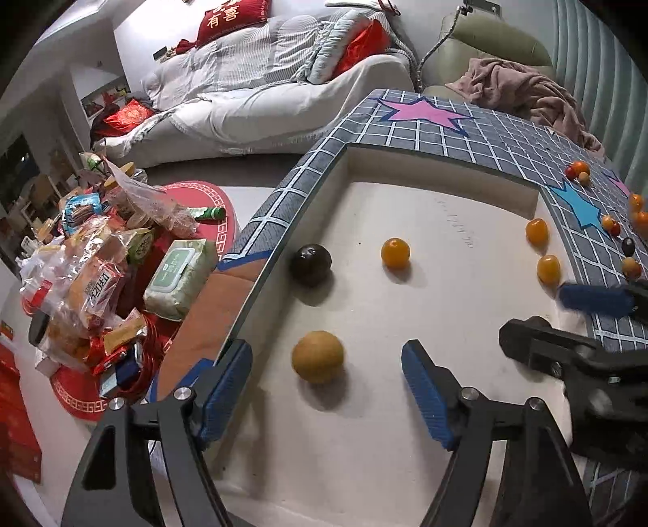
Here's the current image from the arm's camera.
Find the depth of the surface at [455, 422]. (in mm) Answer: about 63 mm
Is distance camera to the surface at [332, 395] smaller than 240 mm? (yes/no) Answer: yes
Depth to the surface at [226, 74], please. (in mm) Answer: about 1257 mm
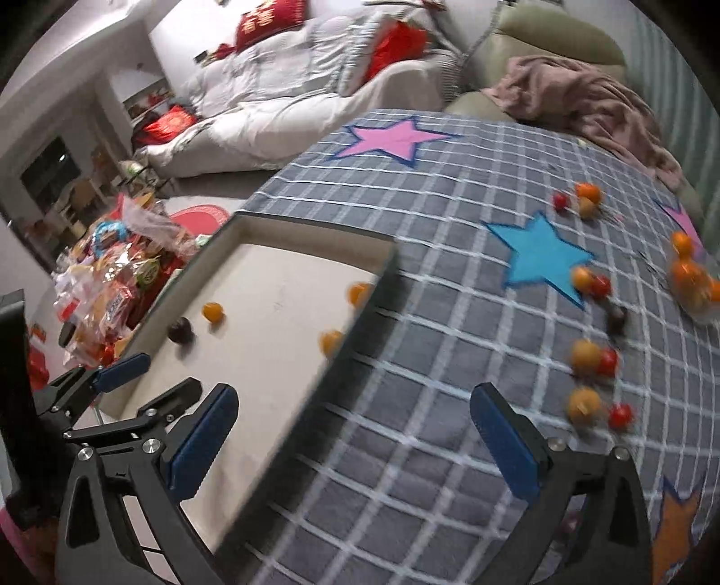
Find the depth of the surface at [209, 349]. (in mm) Answer: about 232 mm
Is distance camera to the surface at [343, 461] smaller than 340 mm? (yes/no) Answer: yes
Depth to the surface at [479, 469], please. (in mm) Answer: about 141 mm
